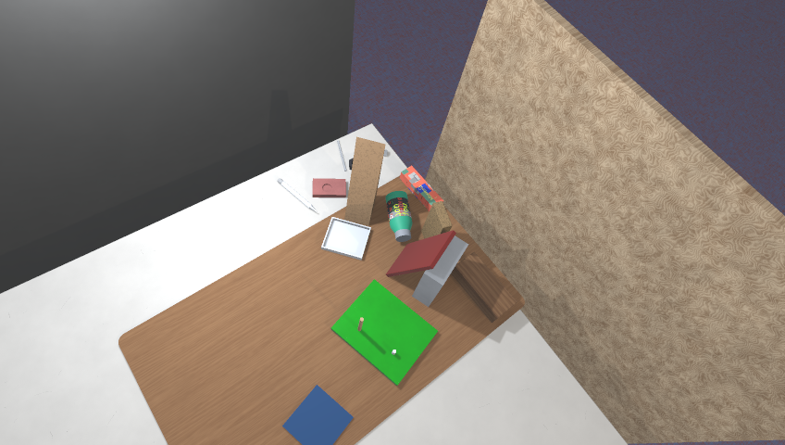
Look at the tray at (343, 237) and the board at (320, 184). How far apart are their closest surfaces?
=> 5.0 centimeters
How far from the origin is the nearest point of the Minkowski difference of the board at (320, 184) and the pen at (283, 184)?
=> 1.4 centimeters
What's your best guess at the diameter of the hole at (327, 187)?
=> 1.9 centimeters
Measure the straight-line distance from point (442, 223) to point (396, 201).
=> 12.7 centimeters
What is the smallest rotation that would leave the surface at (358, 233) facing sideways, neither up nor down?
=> 89°
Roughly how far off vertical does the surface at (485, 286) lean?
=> 90°
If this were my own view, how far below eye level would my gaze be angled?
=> 62°
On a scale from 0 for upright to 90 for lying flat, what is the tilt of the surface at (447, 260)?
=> 90°
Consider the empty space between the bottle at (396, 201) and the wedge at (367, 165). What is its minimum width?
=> 1.9 centimeters
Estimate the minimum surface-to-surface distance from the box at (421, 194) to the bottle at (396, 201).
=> 2.5 centimeters
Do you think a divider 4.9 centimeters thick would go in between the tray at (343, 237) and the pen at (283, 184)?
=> no
